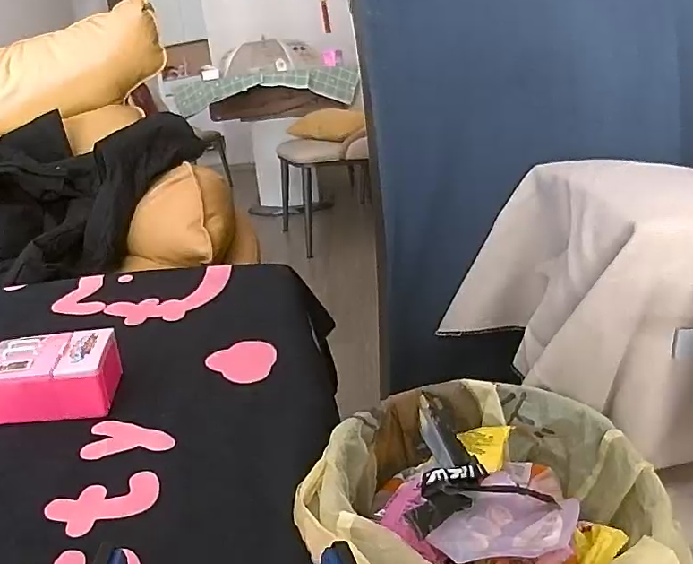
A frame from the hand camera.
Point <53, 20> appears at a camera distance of 3699 mm.
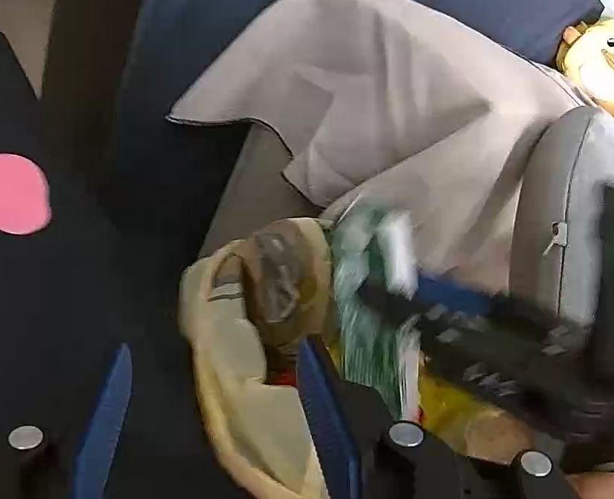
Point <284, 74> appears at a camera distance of 461 mm.
